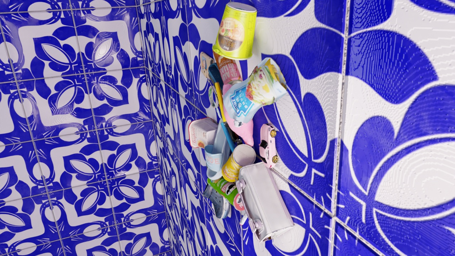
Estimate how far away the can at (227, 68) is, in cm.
101.1
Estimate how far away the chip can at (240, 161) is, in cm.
103.6
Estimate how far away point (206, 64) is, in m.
1.243
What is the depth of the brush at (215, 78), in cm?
108.8
